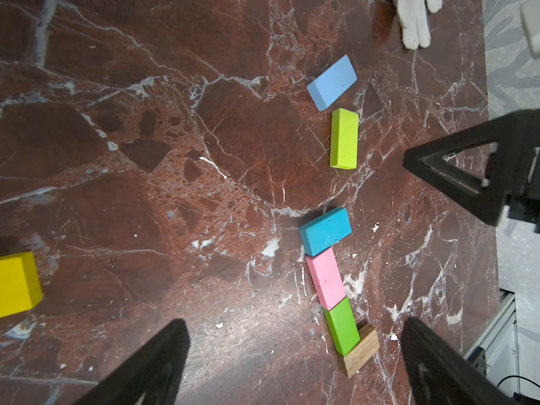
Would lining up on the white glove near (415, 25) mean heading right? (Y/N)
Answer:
Y
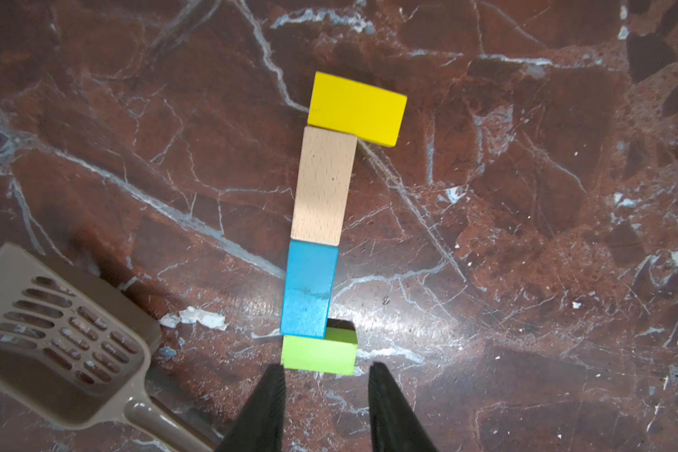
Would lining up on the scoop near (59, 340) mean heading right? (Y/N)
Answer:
N
